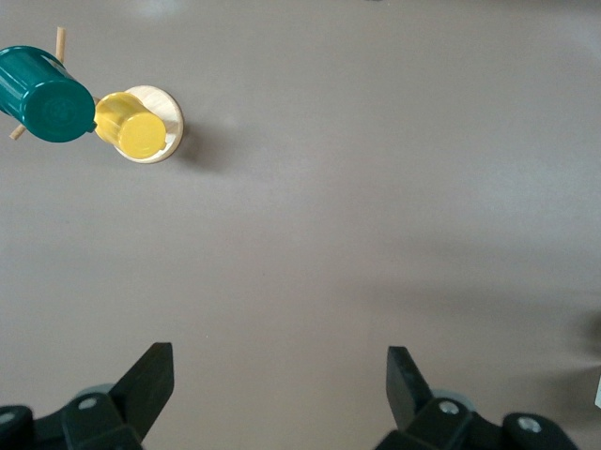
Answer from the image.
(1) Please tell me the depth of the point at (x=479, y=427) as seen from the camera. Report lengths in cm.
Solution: Around 10.2cm
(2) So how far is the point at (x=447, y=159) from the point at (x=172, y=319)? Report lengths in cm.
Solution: Around 54.7cm
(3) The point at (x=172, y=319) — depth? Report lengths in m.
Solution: Around 0.652m
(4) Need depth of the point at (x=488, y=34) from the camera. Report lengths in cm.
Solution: Around 56.8cm
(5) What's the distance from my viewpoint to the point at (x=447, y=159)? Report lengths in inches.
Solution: Around 23.1in
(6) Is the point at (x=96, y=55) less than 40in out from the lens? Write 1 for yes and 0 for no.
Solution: 1
